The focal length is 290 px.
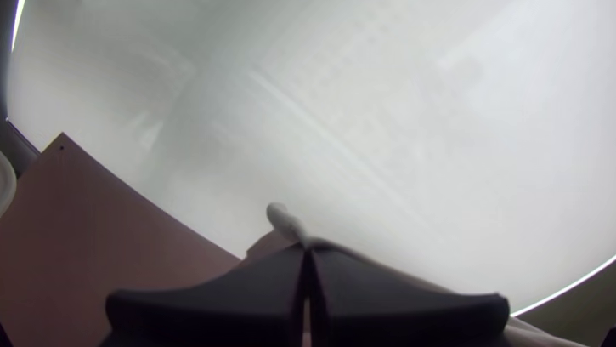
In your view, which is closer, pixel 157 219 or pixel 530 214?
pixel 157 219

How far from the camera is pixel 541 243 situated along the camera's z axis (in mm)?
620

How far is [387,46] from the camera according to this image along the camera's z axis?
1.290 feet

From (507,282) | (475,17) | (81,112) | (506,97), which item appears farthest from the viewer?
(507,282)

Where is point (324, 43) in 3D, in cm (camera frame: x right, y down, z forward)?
(2.4, -19.0, 40.0)

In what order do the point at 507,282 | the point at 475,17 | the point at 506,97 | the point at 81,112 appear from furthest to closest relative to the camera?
the point at 507,282
the point at 81,112
the point at 506,97
the point at 475,17

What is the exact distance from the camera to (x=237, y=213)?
0.64 meters

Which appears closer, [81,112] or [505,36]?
[505,36]

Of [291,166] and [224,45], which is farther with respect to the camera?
[291,166]

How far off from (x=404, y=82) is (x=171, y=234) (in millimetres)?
461

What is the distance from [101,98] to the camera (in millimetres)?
479

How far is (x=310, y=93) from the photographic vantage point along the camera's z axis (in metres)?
0.45

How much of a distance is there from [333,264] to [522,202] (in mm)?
682

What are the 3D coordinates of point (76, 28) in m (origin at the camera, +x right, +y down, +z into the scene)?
(-0.450, -0.283, 0.384)

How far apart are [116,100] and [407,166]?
58.2cm

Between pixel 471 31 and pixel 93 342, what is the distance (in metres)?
0.70

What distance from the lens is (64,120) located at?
0.51m

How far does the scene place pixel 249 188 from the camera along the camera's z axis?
0.59m

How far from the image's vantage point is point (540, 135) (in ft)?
1.42

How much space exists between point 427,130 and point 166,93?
0.46 m

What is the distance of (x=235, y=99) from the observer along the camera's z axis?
1.538 ft

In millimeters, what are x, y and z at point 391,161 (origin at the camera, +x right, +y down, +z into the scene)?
(152, -23, 521)

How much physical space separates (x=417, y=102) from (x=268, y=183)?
12.49 inches
